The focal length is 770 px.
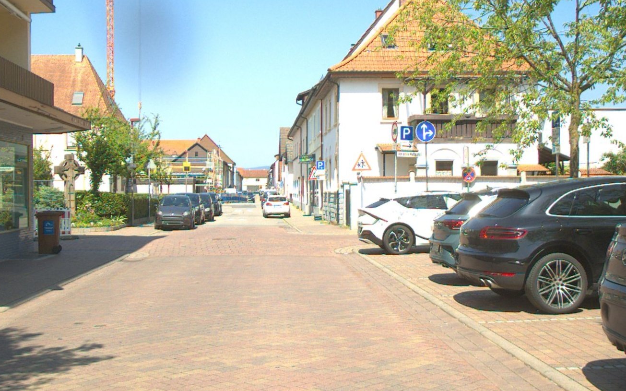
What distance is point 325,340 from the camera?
8081 millimetres

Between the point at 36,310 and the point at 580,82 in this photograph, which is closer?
the point at 36,310

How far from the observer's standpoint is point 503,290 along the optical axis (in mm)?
11407

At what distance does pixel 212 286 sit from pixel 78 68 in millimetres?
63254

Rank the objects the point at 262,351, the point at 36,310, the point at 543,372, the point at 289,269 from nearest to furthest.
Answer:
the point at 543,372 < the point at 262,351 < the point at 36,310 < the point at 289,269

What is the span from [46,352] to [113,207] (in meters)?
27.3

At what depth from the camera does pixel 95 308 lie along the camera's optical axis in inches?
416

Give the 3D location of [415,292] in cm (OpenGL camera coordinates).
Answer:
(161, -147, -1233)

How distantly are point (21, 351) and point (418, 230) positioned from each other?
13.5 meters

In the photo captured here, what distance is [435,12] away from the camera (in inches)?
757

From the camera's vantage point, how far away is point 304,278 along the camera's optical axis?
14.3 metres

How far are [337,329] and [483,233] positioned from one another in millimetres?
2552

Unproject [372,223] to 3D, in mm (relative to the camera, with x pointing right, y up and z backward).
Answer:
(1510, -691, -19971)

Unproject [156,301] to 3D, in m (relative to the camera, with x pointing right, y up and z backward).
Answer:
(-2.28, -1.46, -11.19)

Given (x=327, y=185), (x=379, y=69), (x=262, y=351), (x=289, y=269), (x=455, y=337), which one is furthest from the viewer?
(x=327, y=185)

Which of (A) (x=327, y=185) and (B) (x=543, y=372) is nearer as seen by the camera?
(B) (x=543, y=372)

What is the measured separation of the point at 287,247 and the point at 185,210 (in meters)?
12.9

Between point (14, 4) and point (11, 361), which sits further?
point (14, 4)

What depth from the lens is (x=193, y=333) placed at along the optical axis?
835cm

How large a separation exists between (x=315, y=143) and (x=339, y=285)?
3742cm

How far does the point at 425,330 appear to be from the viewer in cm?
871

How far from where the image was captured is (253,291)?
1205 cm

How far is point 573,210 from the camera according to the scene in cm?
996
